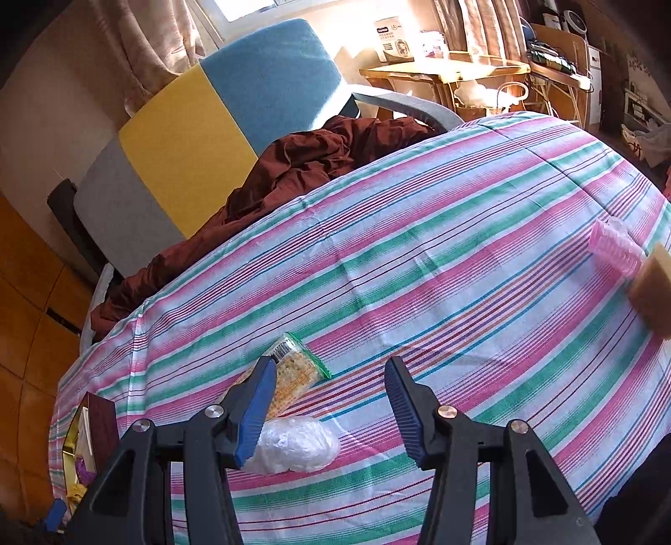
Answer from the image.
So how far away from us is the spot at (138, 317) in this picture?
(A) 343 millimeters (B) 158 millimeters
A

From the camera's point of view, how much farther is the spot at (353, 140) than the spot at (371, 456)?
(A) 143 millimeters (B) 568 millimeters (C) 285 millimeters (D) 1132 millimeters
C

How much distance lies between the spot at (299, 354) and the spot at (138, 317), point to point?
(A) 565 millimeters (B) 332 millimeters
B

Can you tell me whether the spot at (369, 230) or the spot at (508, 352) is closer to the camera?
(A) the spot at (508, 352) (B) the spot at (369, 230)
A

Let me know the depth of the spot at (299, 354).
(A) 126 millimeters (B) 195 millimeters
B

distance camera the spot at (150, 434)
(A) 26 millimeters (B) 91 millimeters (C) 39 millimeters (D) 60 millimeters
D

How far is the spot at (353, 140) to the spot at (369, 230)?
(A) 303 millimeters (B) 1001 millimeters (C) 551 millimeters
A

